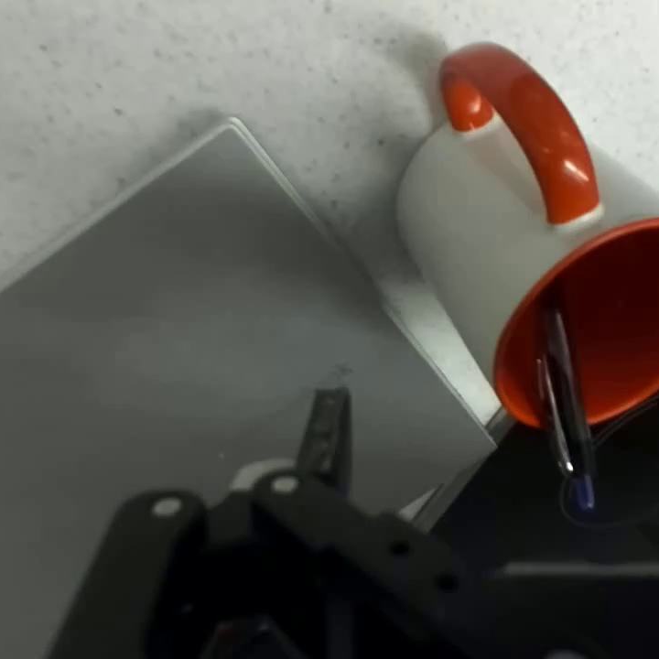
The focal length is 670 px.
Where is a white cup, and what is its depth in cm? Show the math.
Pixel: (529, 221)
Edge pixels: (458, 331), (611, 160)
Apparent size = √((611 - 458)² + (331 - 160)²) = 229 px
Real size ≈ 7.2 cm
Depth = focal length × real size / apparent size = 670 × 7.2 / 229 = 21.1 cm
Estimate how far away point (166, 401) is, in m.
0.274
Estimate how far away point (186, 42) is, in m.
0.210
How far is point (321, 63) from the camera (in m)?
0.228
